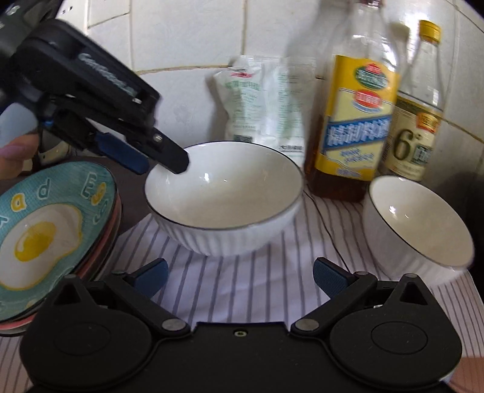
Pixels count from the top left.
The white dark-rimmed ceramic bowl seen at x=237, y=194 has a width of 10.7 cm.
The distance from the camera to the white dark-rimmed ceramic bowl seen at x=237, y=194 is 19.5 cm.
As far as I can tell, the striped cloth is 16.1 cm from the camera.
Looking through the camera, the plate seen at x=56, y=213 is about 17.7 cm away.
